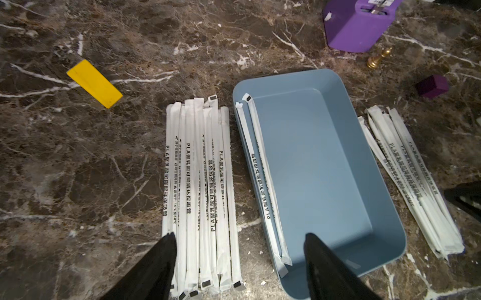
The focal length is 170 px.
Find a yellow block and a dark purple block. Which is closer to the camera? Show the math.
Yellow block: at (84, 73), depth ~ 22.6 cm
Dark purple block: at (435, 85), depth ~ 32.4 cm
Compare the depths: 22.6 < 32.4
Closer to the camera: yellow block
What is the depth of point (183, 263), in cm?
21.0
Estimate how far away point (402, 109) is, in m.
0.333
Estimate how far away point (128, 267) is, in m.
0.207
